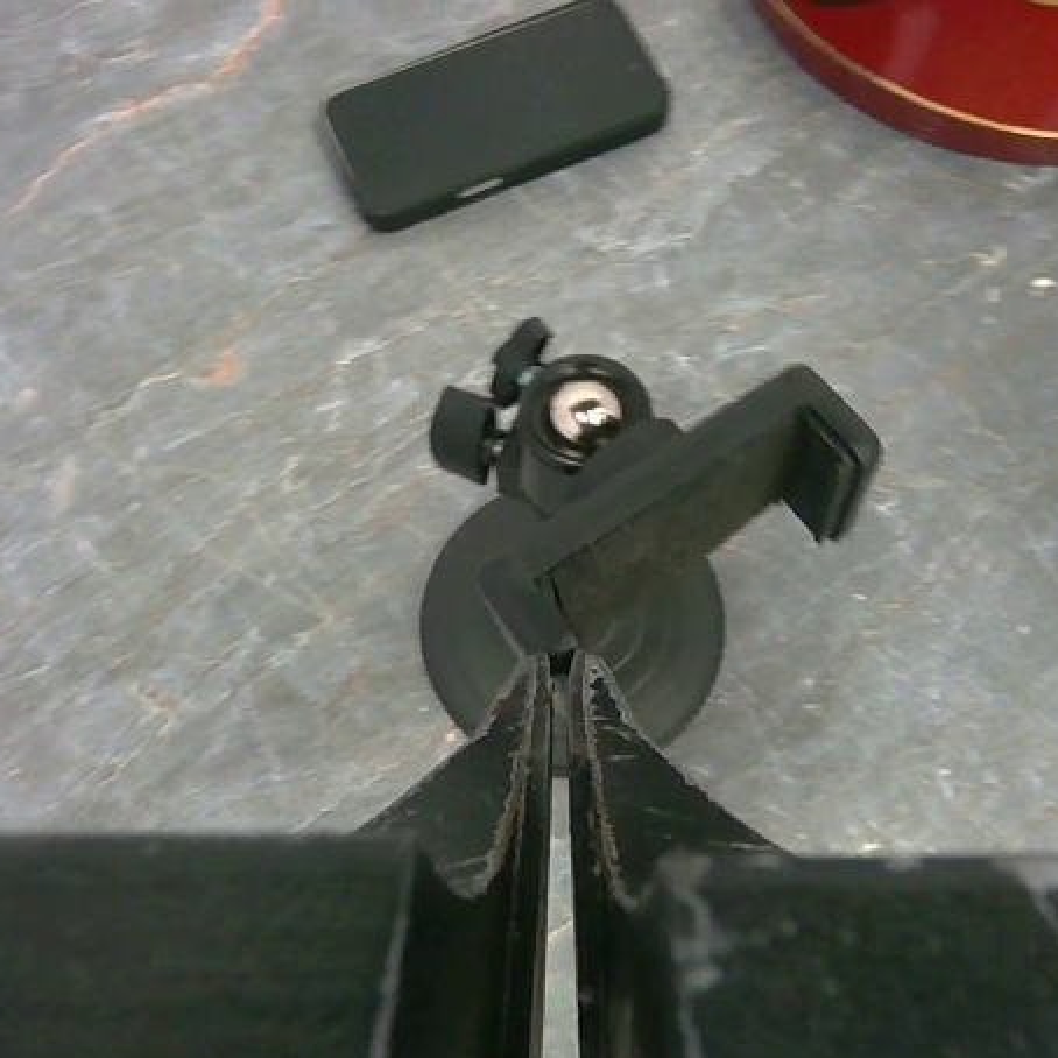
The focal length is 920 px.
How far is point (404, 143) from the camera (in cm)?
39.9
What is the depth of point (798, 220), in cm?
40.0
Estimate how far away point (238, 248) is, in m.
0.397
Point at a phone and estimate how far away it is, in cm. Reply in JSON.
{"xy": [562, 87], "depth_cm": 40.8}
